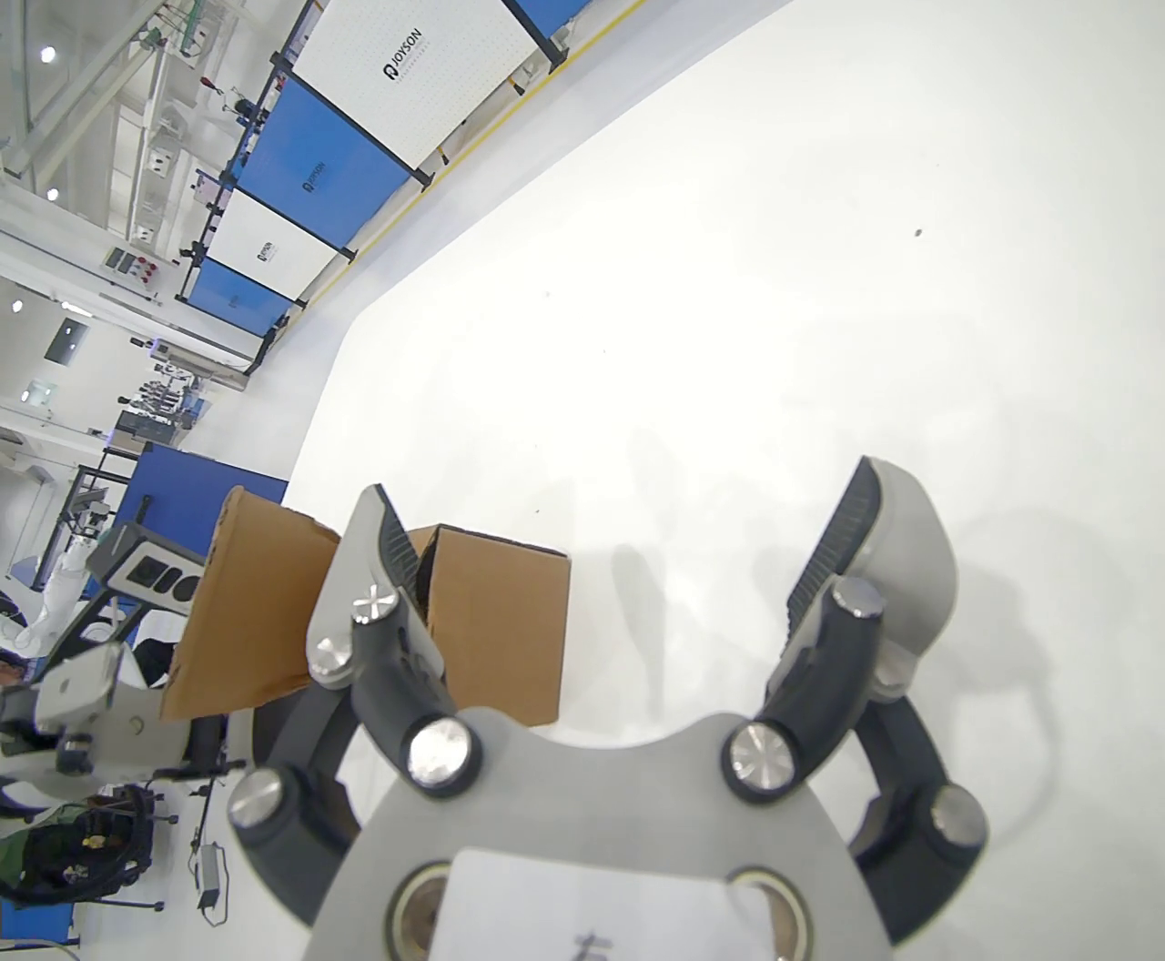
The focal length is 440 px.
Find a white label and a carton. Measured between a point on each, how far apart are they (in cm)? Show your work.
White label: at (592, 901), depth ≈ 4.4 cm
Carton: at (496, 627), depth ≈ 19.5 cm
Difference across the image ≈ 5.2 cm
Depth difference = 19.5 − 4.4 = 15.1 cm
Total distance = √(difference across the image² + depth difference²) = √(5.2² + 15.1²) = 16.0 cm
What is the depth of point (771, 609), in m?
0.169
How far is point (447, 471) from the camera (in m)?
0.356
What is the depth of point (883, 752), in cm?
7.5
